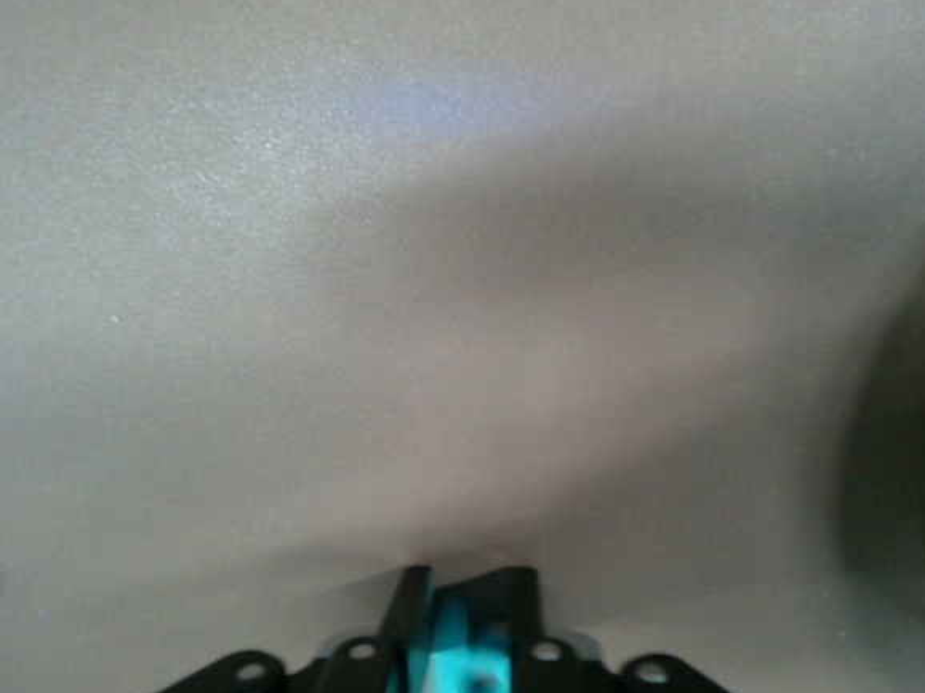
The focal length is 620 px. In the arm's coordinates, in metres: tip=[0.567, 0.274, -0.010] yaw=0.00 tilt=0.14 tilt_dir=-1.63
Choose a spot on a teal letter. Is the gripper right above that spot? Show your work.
Teal letter: pixel (463, 676)
Going straight down, the gripper lands at: (475, 607)
Gap right in the picture ≈ -0.002 m
Gap up in the picture ≈ -0.004 m
Picture right, in the arm's axes = (cos(yaw), sin(yaw)) = (cos(0.00), sin(0.00)) = (1.000, 0.000)
Picture up, in the arm's axes = (-sin(yaw), cos(yaw)) = (0.000, 1.000)
Move = gap right * picture right + gap up * picture up = -0.002 * (1.000, 0.000) + (-0.004) * (0.000, 1.000) = (-0.002, -0.004) m
Target = tip + move = (0.567, 0.274) + (-0.002, -0.004) = (0.565, 0.270) m
Length of the move = sqrt((-0.002)^2 + (-0.004)^2) = 0.004 m
Lined up (within 0.02 m)? 0.004 < 0.02, so yes
